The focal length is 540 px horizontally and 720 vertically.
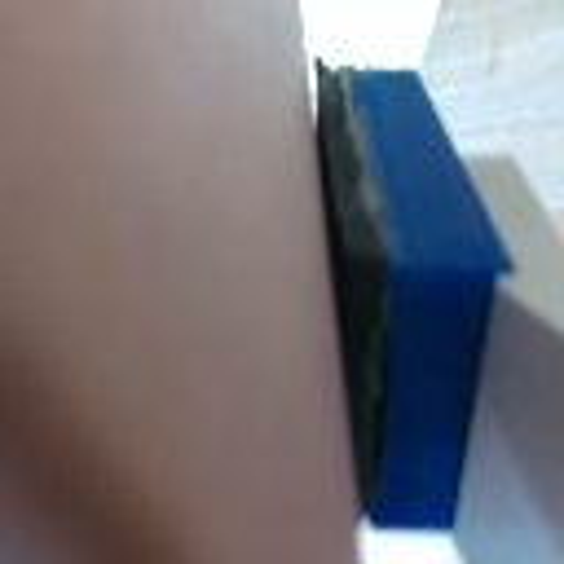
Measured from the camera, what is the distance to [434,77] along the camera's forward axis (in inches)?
11.00

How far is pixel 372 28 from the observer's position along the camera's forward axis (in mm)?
270

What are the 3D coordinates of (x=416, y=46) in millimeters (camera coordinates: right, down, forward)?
(67, -88, 273)

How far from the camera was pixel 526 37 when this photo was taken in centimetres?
27.2

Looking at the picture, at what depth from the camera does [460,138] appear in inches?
11.74

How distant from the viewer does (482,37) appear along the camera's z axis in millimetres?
273

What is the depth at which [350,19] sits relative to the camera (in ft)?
0.882

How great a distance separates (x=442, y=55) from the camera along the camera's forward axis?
274 millimetres

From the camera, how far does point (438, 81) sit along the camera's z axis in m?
0.281

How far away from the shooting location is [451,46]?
0.274 m
